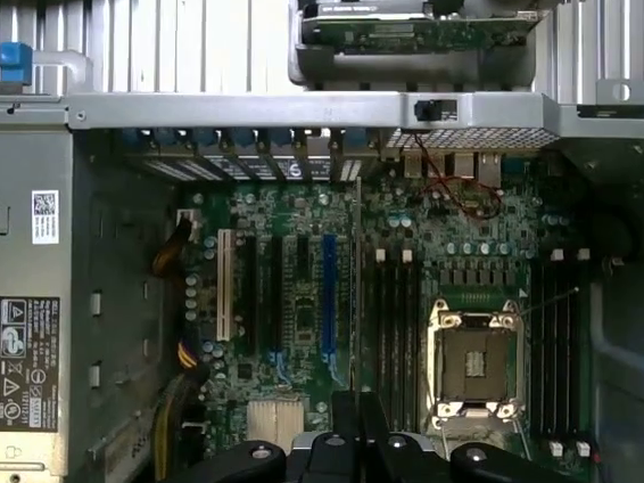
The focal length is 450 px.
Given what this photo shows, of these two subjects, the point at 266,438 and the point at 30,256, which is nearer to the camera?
the point at 30,256

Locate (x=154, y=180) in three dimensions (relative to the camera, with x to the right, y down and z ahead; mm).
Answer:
(-118, -43, 313)

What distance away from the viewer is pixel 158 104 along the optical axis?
0.208 metres

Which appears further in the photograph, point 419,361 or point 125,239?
point 419,361

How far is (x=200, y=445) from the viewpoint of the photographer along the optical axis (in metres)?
0.354

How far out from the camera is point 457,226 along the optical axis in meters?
0.359

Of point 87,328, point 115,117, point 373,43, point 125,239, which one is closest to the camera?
point 115,117

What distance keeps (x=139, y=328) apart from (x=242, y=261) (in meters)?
0.096

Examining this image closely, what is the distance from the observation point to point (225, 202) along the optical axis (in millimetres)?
361

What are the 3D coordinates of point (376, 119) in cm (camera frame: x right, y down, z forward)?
(2.5, -5.7, 20.8)

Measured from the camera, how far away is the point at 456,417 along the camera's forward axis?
0.352m

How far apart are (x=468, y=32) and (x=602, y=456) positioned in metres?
0.332

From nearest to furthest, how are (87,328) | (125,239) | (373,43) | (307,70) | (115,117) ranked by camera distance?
(115,117) < (87,328) < (125,239) < (373,43) < (307,70)

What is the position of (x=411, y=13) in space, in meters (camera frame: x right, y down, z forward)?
(0.060, -0.153, 0.297)

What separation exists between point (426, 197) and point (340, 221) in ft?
0.233

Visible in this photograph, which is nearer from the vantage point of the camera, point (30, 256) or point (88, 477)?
point (30, 256)

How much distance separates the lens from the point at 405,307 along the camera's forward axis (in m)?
0.355

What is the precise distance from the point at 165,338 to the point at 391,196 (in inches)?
8.17

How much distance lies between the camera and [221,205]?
0.361m

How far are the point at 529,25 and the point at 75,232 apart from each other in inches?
12.23

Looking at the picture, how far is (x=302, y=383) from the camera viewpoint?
0.360 meters

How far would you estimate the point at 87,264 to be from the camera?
0.229 metres

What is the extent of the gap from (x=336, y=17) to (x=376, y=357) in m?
0.252
